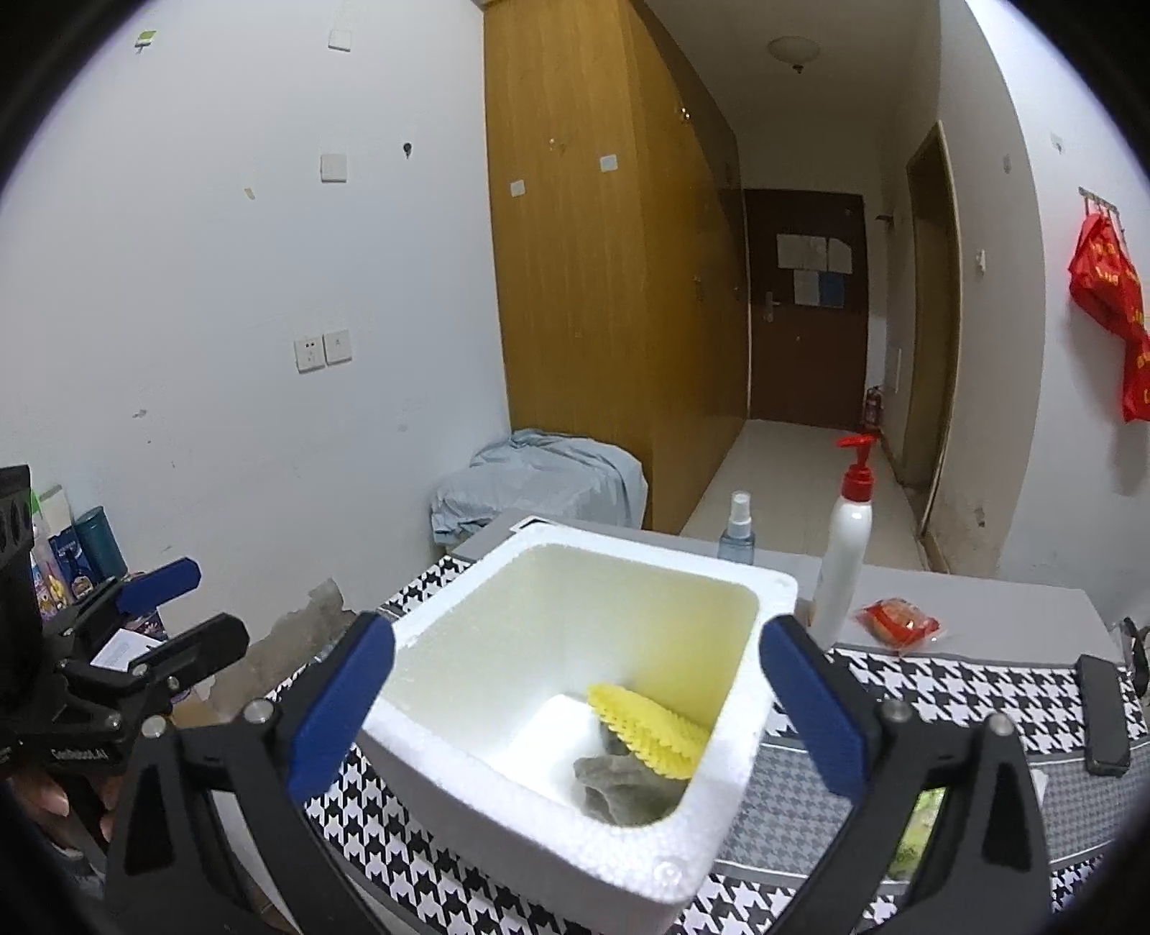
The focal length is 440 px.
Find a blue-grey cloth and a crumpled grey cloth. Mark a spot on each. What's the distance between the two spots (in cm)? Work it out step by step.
Blue-grey cloth: pixel (540, 481), depth ≈ 138.3 cm
Crumpled grey cloth: pixel (618, 784), depth ≈ 20.5 cm
Gap across the image ≈ 23.3 cm
Depth gap = 138.3 - 20.5 = 117.8 cm
Straight-line distance = √(gap across the image² + depth gap²) = √(23.3² + 117.8²) = 120.1 cm
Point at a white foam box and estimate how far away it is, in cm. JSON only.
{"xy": [503, 812], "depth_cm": 11.1}
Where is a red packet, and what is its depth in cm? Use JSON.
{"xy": [899, 621], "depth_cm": 33.5}
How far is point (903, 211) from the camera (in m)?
1.825
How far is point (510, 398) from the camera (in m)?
1.716
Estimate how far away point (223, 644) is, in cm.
11.6
